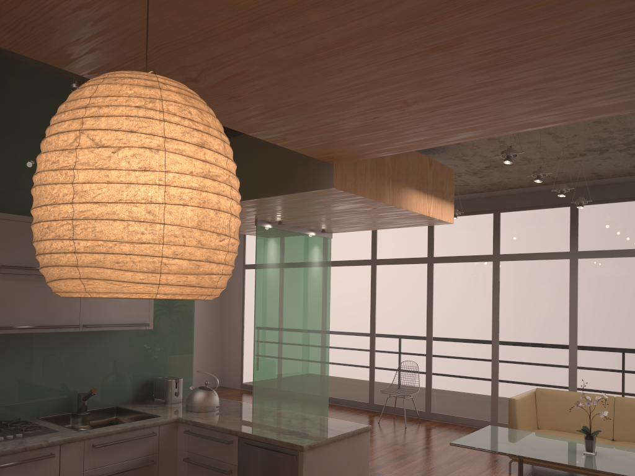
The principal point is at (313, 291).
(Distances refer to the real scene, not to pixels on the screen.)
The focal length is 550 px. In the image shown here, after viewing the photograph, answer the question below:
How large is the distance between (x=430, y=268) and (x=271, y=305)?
134 inches

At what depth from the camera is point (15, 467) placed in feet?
10.3

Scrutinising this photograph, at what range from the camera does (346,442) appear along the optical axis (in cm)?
364

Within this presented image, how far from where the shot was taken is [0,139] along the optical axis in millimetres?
3731

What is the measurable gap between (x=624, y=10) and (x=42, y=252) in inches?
79.6

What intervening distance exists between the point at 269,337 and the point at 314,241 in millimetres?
1334

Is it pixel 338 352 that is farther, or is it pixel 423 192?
pixel 338 352

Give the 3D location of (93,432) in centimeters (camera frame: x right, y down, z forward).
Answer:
(-141, 91, 352)

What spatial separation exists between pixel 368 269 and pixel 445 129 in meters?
5.92

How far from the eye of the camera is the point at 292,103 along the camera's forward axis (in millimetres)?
2841

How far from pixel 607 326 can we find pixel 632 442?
1.78 meters

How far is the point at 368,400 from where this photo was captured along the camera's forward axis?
903 cm

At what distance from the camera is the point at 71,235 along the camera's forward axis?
95cm

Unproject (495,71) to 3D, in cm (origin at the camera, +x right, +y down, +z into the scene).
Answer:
(80, -97, 241)

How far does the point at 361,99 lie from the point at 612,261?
541 cm

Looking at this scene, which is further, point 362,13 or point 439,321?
point 439,321

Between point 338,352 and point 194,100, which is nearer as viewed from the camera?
point 194,100

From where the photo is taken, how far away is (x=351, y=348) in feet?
30.4

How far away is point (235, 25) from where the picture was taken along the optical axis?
2.05 meters

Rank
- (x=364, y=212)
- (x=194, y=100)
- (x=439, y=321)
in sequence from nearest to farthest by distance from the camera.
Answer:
(x=194, y=100), (x=364, y=212), (x=439, y=321)

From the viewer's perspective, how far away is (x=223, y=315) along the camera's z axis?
37.0 ft

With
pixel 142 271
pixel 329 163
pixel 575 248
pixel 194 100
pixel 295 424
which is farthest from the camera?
pixel 575 248

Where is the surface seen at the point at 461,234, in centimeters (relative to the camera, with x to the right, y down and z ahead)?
(219, -84, 811)
